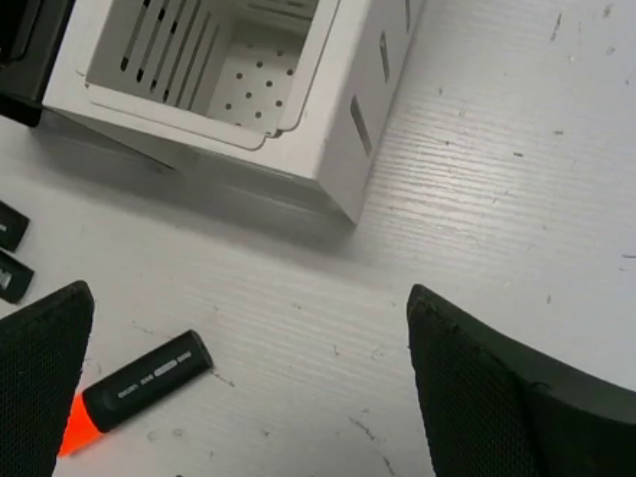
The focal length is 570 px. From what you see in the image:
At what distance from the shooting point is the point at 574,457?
0.071 metres

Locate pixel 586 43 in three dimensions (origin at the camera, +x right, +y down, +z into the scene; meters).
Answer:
(0.134, -0.098, 0.293)

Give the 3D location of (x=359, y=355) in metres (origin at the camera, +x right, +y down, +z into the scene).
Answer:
(0.021, 0.061, 0.298)

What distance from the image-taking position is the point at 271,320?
0.306 meters

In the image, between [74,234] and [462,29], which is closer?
[462,29]

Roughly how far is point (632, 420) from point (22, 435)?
10.3 cm

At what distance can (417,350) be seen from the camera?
142 millimetres

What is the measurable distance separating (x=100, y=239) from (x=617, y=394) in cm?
29.7

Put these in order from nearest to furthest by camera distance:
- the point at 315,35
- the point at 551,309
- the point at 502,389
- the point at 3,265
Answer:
the point at 502,389, the point at 315,35, the point at 551,309, the point at 3,265

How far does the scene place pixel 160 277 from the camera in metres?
0.318

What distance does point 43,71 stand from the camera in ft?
0.644

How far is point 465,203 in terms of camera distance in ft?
0.970

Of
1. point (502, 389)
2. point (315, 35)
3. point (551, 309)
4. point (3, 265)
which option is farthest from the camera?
point (3, 265)

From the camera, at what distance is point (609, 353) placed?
280 millimetres

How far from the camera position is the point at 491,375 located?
0.314ft

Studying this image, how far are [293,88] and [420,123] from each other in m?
0.138

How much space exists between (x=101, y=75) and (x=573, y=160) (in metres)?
0.225

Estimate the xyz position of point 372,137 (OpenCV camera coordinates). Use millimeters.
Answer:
(25, -47, 265)

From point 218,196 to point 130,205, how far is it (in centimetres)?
5.5

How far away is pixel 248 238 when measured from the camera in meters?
0.312

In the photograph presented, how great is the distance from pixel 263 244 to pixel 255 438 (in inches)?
4.13

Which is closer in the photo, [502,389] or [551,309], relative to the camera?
[502,389]

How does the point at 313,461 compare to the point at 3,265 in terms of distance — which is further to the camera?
the point at 3,265
